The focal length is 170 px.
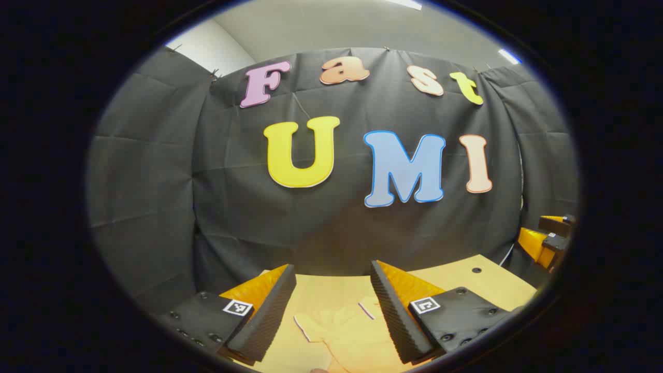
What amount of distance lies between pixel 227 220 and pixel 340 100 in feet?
2.710

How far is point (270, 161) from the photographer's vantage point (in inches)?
26.49

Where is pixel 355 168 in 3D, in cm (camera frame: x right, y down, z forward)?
(10.0, -10.6, 66.8)

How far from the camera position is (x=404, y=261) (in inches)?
25.94

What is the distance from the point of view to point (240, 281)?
0.672m

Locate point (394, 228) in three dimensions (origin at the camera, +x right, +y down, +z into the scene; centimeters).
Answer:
(26.9, 18.3, 65.3)

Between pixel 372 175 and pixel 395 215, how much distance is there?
0.711 feet

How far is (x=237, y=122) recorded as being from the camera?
0.682 meters

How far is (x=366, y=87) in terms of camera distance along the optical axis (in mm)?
609

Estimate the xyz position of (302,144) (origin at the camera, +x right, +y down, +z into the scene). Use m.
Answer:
(-0.123, -0.222, 0.672)

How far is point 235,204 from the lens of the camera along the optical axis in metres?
0.679

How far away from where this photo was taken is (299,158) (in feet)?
2.209

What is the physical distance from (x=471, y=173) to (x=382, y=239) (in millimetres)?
551

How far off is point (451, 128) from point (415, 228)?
55.2 cm

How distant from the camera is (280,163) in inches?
26.50

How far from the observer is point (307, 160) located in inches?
26.51

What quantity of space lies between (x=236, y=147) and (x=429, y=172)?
89.0 centimetres

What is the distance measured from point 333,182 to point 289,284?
0.575 metres
